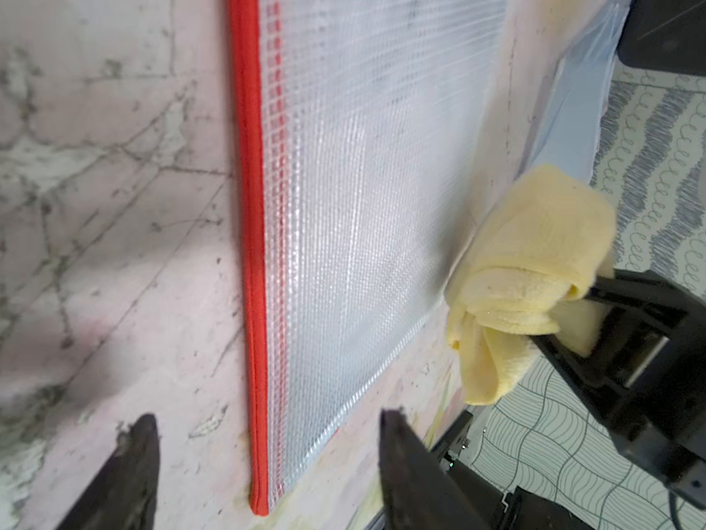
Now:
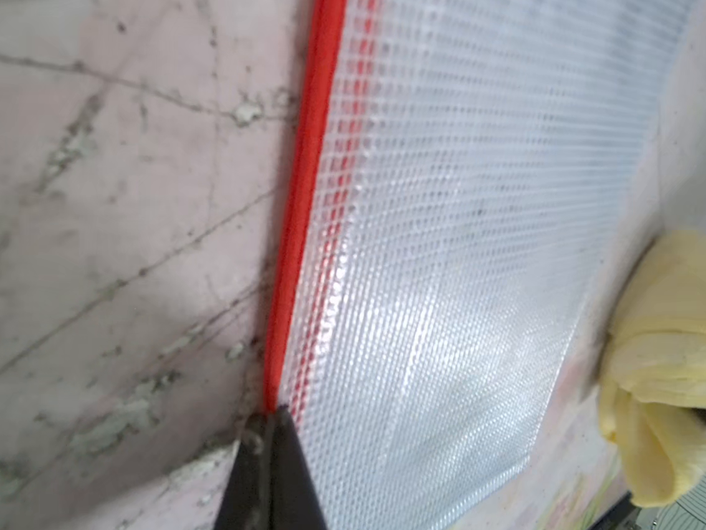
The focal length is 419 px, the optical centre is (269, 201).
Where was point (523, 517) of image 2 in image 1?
[364, 462]
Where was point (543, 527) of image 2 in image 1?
hidden
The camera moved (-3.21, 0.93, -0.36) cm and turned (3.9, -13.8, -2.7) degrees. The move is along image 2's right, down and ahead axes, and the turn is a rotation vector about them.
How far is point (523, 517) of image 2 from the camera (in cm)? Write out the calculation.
Same point in image 1: (364, 462)
Lens distortion: small, but non-square pixels can throw off triangulation
Depth ≈ 24.1 cm
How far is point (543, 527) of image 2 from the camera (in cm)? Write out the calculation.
Same point in image 1: hidden, so can't triangulate
Depth ≈ 27.2 cm
